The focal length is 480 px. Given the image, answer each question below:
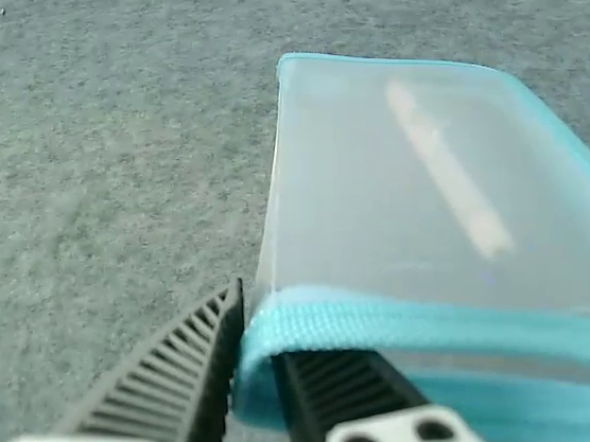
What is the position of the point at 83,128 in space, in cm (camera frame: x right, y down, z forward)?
(-12.9, -5.6, 29.3)

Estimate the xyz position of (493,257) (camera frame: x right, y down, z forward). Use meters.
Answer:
(0.081, 0.015, 0.194)

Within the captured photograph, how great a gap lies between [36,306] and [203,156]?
4.35 inches

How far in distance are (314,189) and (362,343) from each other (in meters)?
0.12

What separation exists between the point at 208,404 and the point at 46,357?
15.1cm

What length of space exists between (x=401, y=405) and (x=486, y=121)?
19.4cm

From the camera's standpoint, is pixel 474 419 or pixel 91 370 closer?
pixel 474 419

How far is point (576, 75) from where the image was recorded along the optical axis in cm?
27.0

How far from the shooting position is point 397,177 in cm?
21.9

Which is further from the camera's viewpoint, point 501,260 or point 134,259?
point 134,259

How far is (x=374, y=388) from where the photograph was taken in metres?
0.09

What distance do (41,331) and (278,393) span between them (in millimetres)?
150

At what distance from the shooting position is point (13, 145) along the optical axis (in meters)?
0.29

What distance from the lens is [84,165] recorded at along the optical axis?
274 millimetres

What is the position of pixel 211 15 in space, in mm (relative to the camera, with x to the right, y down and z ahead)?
(-61, -150, 348)

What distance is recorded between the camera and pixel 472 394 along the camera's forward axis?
12.9cm

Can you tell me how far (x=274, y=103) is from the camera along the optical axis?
0.29m

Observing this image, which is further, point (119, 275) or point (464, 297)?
point (119, 275)

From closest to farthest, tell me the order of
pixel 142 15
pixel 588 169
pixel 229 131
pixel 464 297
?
pixel 464 297 < pixel 588 169 < pixel 229 131 < pixel 142 15

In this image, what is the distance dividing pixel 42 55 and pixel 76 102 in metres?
0.07

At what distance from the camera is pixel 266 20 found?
0.34 m

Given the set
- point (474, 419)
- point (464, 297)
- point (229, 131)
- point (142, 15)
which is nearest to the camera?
point (474, 419)

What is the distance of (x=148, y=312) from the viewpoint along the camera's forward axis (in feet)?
0.70
